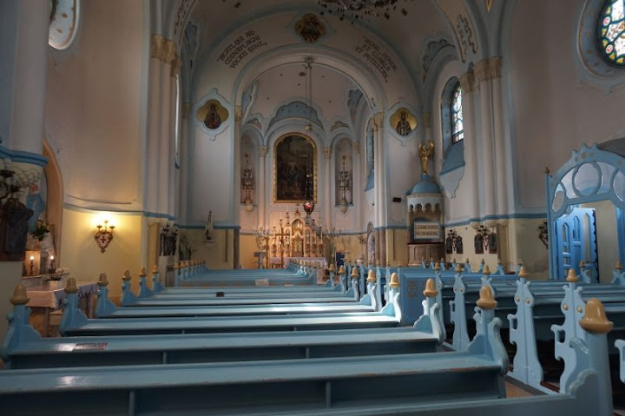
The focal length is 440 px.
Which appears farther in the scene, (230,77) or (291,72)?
(291,72)

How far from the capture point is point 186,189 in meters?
15.4

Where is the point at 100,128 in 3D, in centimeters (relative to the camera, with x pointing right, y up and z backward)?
(-463, 172, -951)

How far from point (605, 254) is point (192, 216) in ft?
40.2

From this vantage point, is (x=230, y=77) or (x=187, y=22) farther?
(x=230, y=77)

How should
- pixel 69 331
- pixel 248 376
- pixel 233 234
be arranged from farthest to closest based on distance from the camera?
pixel 233 234, pixel 69 331, pixel 248 376

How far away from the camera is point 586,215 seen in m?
9.76

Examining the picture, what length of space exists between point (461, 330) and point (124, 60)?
30.3ft

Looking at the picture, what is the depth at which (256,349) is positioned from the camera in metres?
3.08

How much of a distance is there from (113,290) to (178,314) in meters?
5.72

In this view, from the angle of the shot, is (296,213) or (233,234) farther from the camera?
(296,213)

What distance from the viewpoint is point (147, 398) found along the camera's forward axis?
2.19 meters

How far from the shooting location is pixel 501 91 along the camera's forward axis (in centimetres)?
1166

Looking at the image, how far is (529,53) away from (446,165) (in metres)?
4.76

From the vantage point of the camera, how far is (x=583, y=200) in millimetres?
8109

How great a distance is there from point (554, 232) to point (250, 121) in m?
16.2

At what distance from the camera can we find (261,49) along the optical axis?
16.4 m

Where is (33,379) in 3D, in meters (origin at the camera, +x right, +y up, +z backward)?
(-1.42, -0.87, -2.22)

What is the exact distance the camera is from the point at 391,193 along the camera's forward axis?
16.6 m

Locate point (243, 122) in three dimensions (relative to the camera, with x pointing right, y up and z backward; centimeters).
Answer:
(-348, 433, -2195)

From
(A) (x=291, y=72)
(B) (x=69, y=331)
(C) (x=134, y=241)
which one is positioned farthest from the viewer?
(A) (x=291, y=72)

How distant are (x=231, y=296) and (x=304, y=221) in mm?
16023

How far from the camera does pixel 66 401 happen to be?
84.4 inches
